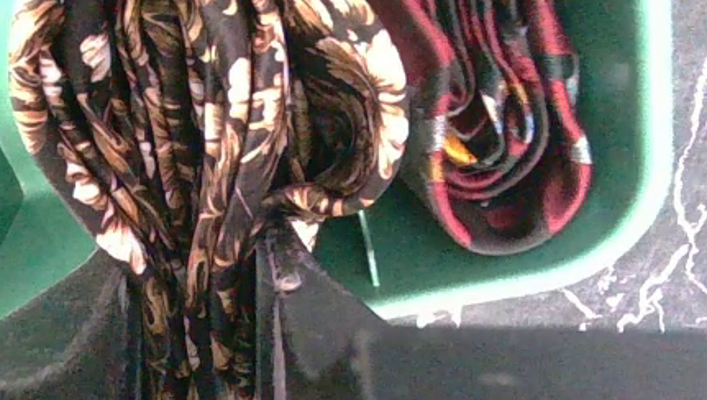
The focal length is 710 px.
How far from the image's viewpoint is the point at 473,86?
18.5cm

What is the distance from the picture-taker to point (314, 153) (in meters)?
0.120

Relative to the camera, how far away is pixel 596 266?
0.555ft

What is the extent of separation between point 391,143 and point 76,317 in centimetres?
4.9

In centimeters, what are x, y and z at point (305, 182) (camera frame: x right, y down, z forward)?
(-0.8, -0.3, 11.8)

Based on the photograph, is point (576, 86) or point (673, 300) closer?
point (576, 86)

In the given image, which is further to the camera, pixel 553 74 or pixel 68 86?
pixel 553 74

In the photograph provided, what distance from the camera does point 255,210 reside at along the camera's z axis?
10.8 centimetres

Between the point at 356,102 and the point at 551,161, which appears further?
the point at 551,161

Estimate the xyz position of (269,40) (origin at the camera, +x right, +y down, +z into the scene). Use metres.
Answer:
(-0.012, -0.022, 0.097)

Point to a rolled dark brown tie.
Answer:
(204, 66)

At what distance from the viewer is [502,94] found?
17.9 centimetres

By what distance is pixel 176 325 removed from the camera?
11.5cm

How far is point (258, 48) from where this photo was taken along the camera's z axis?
9.7 centimetres

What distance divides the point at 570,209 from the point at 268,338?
0.092 meters

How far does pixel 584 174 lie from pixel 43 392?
0.136m

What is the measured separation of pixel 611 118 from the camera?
160 millimetres

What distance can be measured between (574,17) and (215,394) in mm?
107
